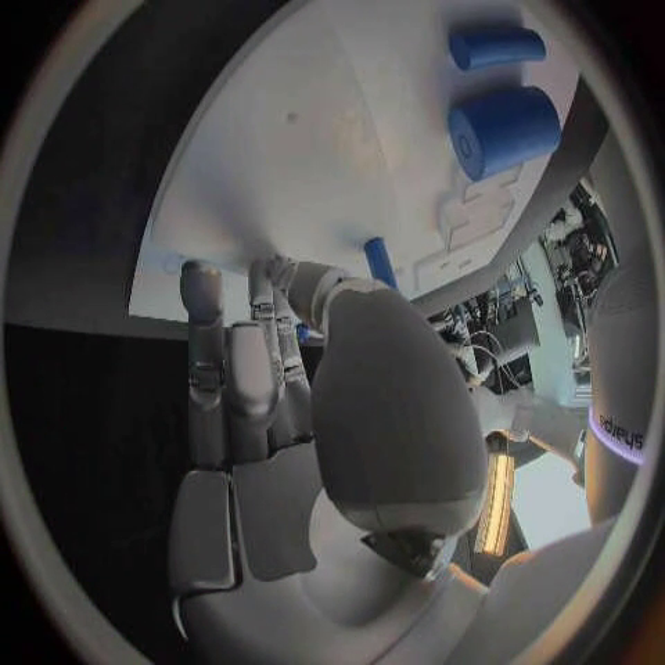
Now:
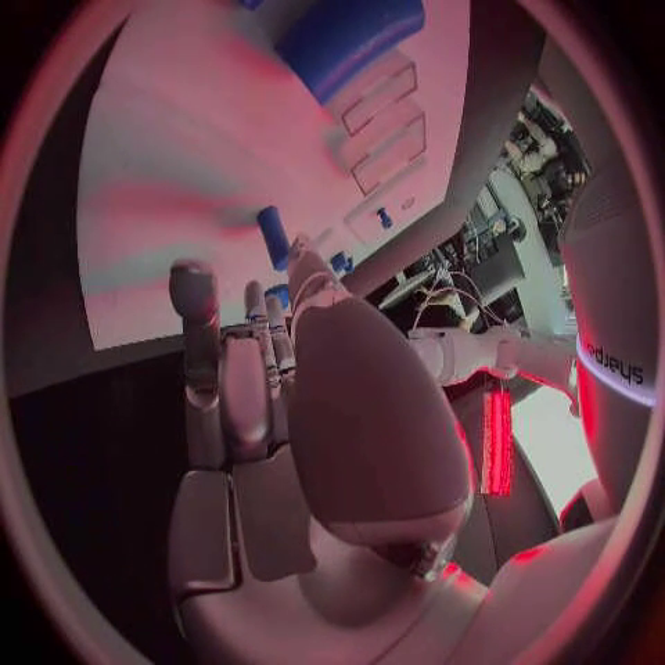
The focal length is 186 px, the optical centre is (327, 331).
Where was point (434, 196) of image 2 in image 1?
[484, 260]
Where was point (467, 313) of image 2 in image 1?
[480, 370]
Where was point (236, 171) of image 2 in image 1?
[370, 192]
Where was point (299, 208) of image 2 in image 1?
[392, 245]
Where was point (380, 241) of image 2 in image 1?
[428, 288]
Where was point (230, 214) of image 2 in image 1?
[342, 229]
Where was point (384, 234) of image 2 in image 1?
[435, 284]
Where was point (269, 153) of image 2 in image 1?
[401, 189]
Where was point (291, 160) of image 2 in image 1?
[411, 203]
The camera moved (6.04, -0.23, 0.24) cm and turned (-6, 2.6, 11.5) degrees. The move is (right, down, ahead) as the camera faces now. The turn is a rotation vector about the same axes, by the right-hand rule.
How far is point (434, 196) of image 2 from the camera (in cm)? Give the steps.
In image 1: (484, 260)
Lens distortion: too large to triangulate
Estimated depth ≈ 23.4 cm
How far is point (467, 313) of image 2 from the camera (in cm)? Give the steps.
In image 1: (480, 370)
Lens distortion: too large to triangulate
Estimated depth ≈ 131.4 cm
